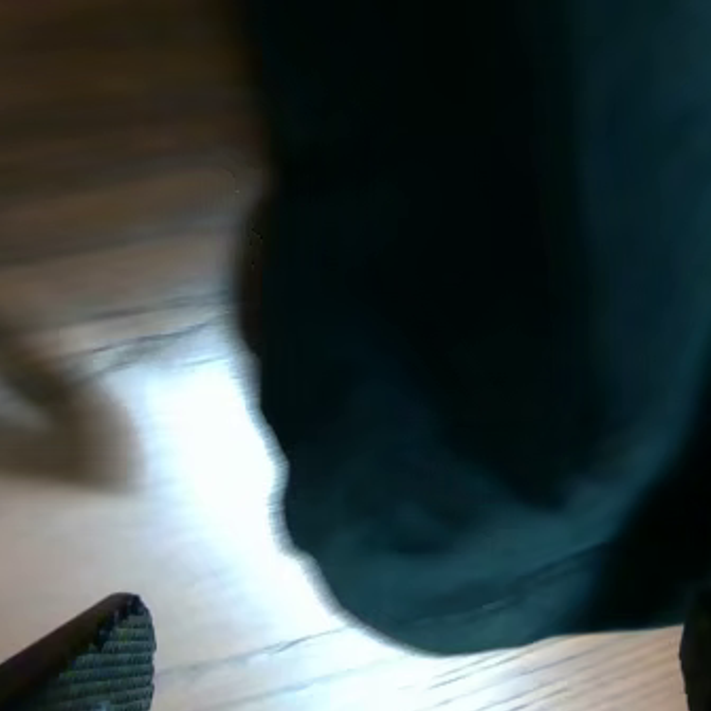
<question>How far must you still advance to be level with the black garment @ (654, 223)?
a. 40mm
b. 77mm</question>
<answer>a.</answer>
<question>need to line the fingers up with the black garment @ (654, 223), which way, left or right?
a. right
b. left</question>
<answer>a.</answer>
